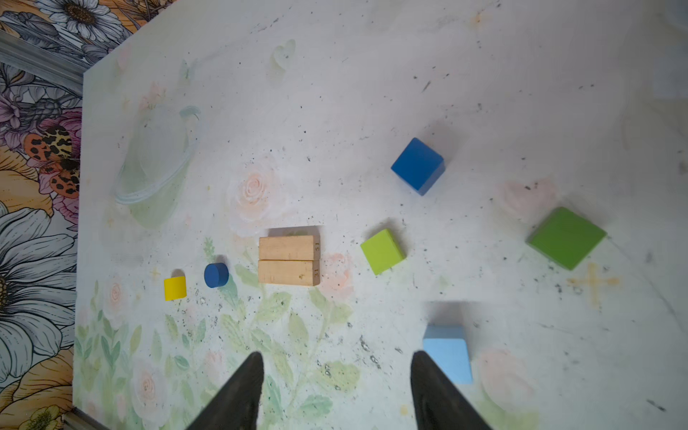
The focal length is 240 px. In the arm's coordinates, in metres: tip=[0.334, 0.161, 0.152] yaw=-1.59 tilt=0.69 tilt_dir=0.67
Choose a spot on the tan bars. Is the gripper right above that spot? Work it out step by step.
Tan bars: at (289, 260)
Going straight down, the gripper lands at: (406, 294)
Offset right in the picture ≈ -0.121 m
Offset up in the picture ≈ 0.026 m
Picture right, in the arm's axes = (cos(yaw), sin(yaw)) = (cos(-1.59), sin(-1.59)) = (-0.019, -1.000)
Picture up, in the arm's axes = (-sin(yaw), cos(yaw)) = (1.000, -0.019)
Move = offset right * picture right + offset up * picture up = -0.121 * (-0.019, -1.000) + 0.026 * (1.000, -0.019) = (0.028, 0.121) m
Goal = tip + move = (0.334, 0.161) + (0.028, 0.121) = (0.362, 0.282) m
Distance to move = sqrt(0.028^2 + 0.121^2) = 0.124 m
Lined up (within 0.02 m)? 0.124 >= 0.02, so no
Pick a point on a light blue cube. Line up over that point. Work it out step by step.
Light blue cube: at (446, 354)
Going straight down, the gripper lands at: (406, 294)
Offset right in the picture ≈ 0.034 m
Offset up in the picture ≈ -0.032 m
Picture right, in the arm's axes = (cos(yaw), sin(yaw)) = (cos(-1.59), sin(-1.59)) = (-0.019, -1.000)
Picture up, in the arm's axes = (-sin(yaw), cos(yaw)) = (1.000, -0.019)
Move = offset right * picture right + offset up * picture up = 0.034 * (-0.019, -1.000) + (-0.032) * (1.000, -0.019) = (-0.033, -0.033) m
Goal = tip + move = (0.334, 0.161) + (-0.033, -0.033) = (0.301, 0.128) m
Distance to move = sqrt((-0.033)^2 + (-0.033)^2) = 0.047 m
Lined up before moving (within 0.02 m)? 0.047 >= 0.02, so no
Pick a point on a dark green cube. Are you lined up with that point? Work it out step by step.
Dark green cube: at (565, 237)
Going straight down, the gripper lands at: (406, 294)
Offset right in the picture ≈ 0.107 m
Offset up in the picture ≈ 0.047 m
Picture right, in the arm's axes = (cos(yaw), sin(yaw)) = (cos(-1.59), sin(-1.59)) = (-0.019, -1.000)
Picture up, in the arm's axes = (-sin(yaw), cos(yaw)) = (1.000, -0.019)
Move = offset right * picture right + offset up * picture up = 0.107 * (-0.019, -1.000) + 0.047 * (1.000, -0.019) = (0.045, -0.108) m
Goal = tip + move = (0.334, 0.161) + (0.045, -0.108) = (0.379, 0.053) m
Distance to move = sqrt(0.045^2 + (-0.108)^2) = 0.117 m
Lined up (within 0.02 m)? 0.117 >= 0.02, so no
